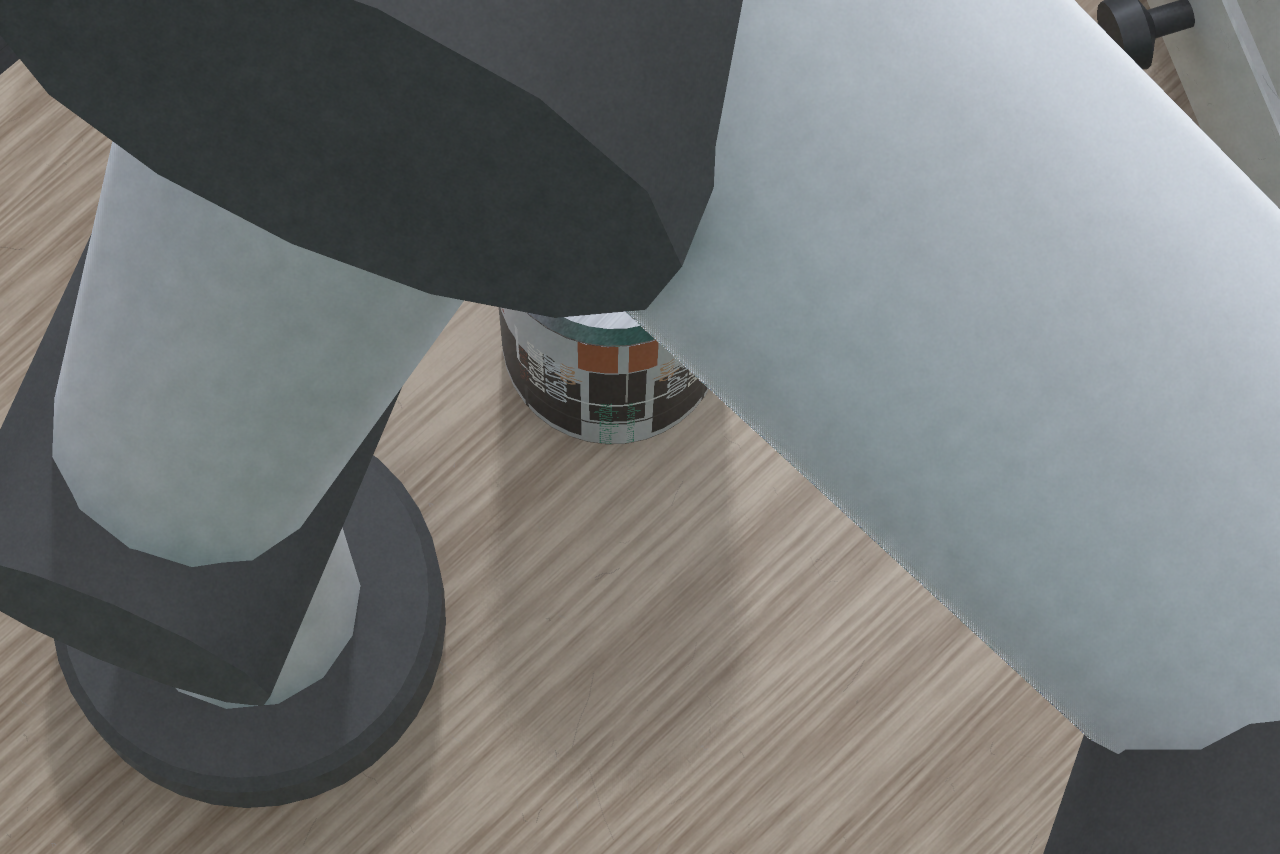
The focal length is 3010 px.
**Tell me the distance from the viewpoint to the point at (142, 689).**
Roughly 94.5 centimeters

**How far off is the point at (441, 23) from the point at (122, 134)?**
Roughly 8.5 centimeters

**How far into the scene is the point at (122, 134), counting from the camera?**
Roughly 40.7 centimeters

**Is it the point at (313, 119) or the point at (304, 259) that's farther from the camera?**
The point at (304, 259)

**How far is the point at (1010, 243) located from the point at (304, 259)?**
Roughly 14.4 centimeters

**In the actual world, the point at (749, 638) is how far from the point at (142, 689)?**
Roughly 19.7 centimeters

